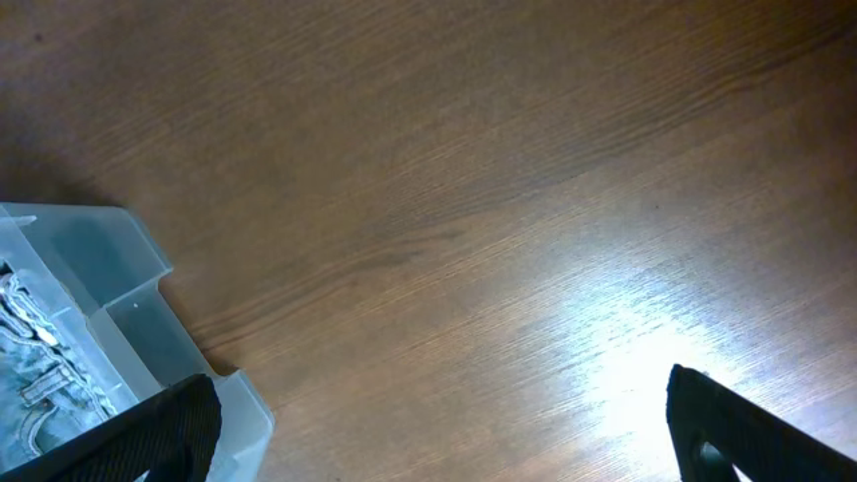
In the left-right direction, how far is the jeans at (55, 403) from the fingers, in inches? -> 9.5in left
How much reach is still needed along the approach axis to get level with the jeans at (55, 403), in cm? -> About 13.7cm
